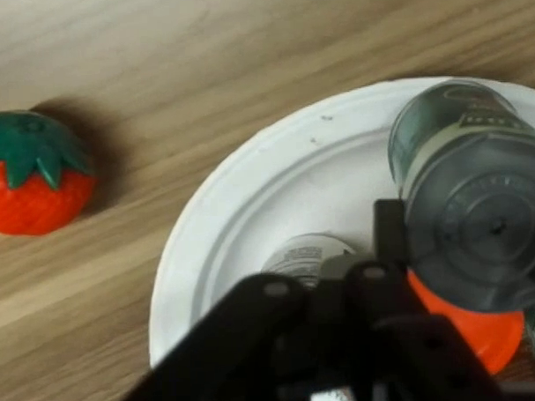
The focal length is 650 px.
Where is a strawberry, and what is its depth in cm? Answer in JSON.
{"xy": [25, 181], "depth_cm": 21.2}
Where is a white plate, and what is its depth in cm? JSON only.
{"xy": [302, 178], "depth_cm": 24.6}
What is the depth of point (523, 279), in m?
0.15
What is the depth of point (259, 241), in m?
0.26
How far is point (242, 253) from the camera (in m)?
0.26
